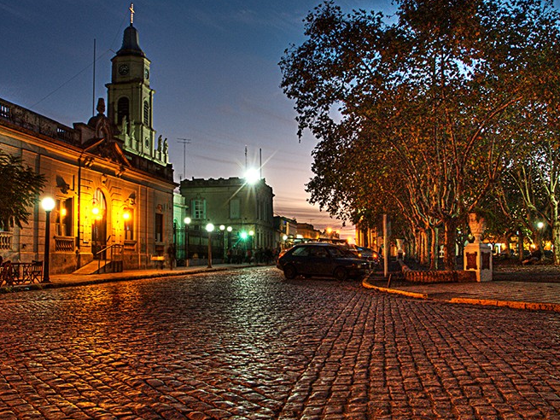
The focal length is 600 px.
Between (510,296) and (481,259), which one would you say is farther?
(481,259)

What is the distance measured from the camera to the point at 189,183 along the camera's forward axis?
76476mm

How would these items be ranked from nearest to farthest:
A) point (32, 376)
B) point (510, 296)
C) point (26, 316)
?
1. point (32, 376)
2. point (26, 316)
3. point (510, 296)

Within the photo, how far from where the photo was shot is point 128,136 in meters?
63.4

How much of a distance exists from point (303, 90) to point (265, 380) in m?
17.6

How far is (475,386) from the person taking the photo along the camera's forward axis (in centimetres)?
543

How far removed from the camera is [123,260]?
33.5 metres

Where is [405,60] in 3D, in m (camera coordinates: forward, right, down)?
(20.38, 4.31, -5.13)

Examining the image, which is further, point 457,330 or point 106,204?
point 106,204

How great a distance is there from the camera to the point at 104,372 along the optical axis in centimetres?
615

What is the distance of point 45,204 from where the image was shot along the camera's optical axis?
21.1 metres

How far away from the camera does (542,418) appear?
443 cm

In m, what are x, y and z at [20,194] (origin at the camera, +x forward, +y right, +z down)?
(19.26, -8.33, -0.51)

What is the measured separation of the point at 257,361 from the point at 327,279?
18.0 meters

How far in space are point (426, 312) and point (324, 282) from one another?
428 inches

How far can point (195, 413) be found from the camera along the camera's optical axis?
466 centimetres

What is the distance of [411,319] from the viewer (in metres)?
10.5

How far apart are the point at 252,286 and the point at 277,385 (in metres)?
14.5

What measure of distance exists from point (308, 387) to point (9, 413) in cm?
247

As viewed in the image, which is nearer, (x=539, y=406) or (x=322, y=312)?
(x=539, y=406)

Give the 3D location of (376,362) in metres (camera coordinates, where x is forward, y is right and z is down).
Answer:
(6.57, 1.05, 1.66)

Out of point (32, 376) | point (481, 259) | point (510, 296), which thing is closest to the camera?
point (32, 376)

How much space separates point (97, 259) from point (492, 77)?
71.1ft
